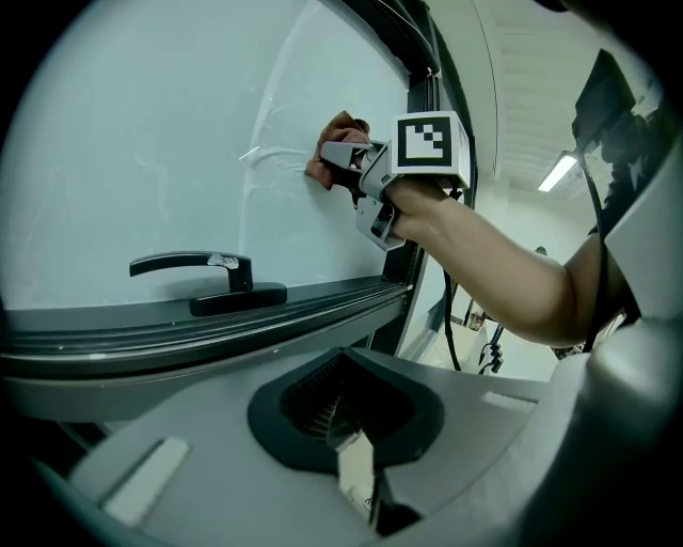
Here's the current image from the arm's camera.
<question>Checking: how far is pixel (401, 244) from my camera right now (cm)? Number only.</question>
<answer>22.3</answer>
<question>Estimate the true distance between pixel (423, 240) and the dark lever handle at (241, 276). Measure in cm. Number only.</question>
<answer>21.0</answer>
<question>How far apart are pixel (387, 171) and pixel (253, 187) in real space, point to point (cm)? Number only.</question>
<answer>16.9</answer>
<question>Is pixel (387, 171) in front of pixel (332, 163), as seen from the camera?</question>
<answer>yes</answer>
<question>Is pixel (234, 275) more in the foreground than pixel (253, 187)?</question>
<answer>yes</answer>
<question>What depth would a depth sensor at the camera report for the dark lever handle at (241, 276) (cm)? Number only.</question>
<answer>16.3</answer>
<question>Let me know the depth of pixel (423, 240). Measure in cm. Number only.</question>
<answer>17.3</answer>
